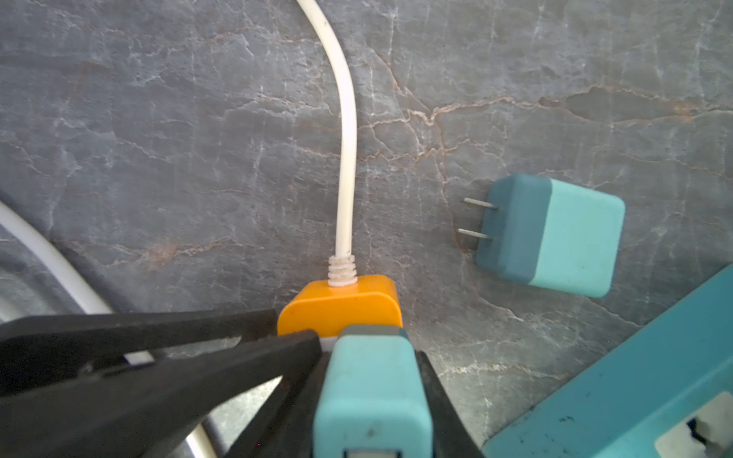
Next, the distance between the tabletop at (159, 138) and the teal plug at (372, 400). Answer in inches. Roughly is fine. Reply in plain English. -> As the crow flies, the tabletop at (159, 138) to the teal plug at (372, 400) is 6 inches.
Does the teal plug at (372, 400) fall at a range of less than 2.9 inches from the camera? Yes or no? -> Yes
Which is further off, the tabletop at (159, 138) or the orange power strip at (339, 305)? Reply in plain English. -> Between the tabletop at (159, 138) and the orange power strip at (339, 305), the object deeper in the scene is the tabletop.
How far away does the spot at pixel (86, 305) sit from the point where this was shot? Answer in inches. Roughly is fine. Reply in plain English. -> The spot at pixel (86, 305) appears at a camera distance of 5 inches.
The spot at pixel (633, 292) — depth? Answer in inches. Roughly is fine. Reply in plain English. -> The spot at pixel (633, 292) lies at roughly 5 inches from the camera.
